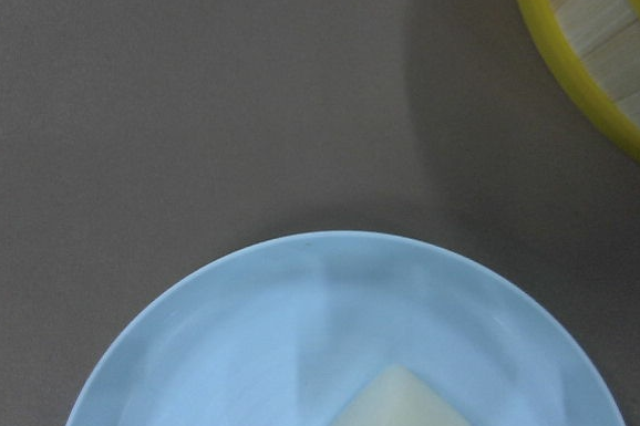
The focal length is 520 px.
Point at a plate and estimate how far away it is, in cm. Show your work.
Location: (236, 369)
Endpoints: (109, 349), (580, 349)
Size in the image = 580 − 109 = 471 px
True size ≈ 14.5 cm
Distance from the camera = focal length × true size / size in the image = 520 × 14.5 / 471 = 16.0 cm
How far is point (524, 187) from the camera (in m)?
0.183
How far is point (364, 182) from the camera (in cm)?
18.3
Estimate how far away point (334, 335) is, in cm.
17.3
